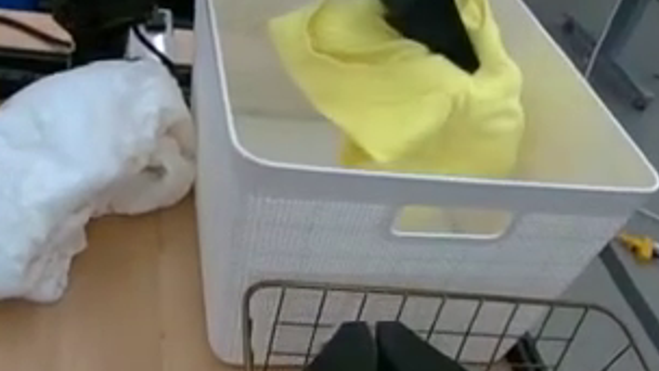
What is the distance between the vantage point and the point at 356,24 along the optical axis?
49.5 centimetres

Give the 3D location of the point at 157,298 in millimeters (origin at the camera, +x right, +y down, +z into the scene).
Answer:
(-146, 95, 579)

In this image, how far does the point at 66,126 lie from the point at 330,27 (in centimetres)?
23.6

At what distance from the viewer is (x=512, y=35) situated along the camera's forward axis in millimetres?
672

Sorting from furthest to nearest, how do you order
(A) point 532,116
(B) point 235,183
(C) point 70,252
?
1. (A) point 532,116
2. (C) point 70,252
3. (B) point 235,183

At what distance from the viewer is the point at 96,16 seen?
0.677 m

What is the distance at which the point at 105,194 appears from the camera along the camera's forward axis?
1.840ft

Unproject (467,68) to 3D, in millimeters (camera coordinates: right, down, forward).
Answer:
(97, -82, 508)

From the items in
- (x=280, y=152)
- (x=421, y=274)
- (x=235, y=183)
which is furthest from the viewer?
(x=280, y=152)

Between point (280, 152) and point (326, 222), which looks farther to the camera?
point (280, 152)

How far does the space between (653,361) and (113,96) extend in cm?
179.3

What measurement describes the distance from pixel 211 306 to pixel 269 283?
0.099m

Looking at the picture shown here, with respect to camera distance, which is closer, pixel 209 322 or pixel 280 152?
pixel 209 322

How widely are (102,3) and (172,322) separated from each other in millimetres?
315

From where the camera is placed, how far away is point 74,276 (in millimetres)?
574

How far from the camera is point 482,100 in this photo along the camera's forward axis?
501 mm

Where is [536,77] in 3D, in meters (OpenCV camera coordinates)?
(0.180, -0.094, 0.628)

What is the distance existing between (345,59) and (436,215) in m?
0.126

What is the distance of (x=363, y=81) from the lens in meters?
0.495

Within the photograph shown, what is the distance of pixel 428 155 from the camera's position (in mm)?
511

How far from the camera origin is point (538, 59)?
629mm

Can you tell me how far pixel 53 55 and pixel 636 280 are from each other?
1944 millimetres
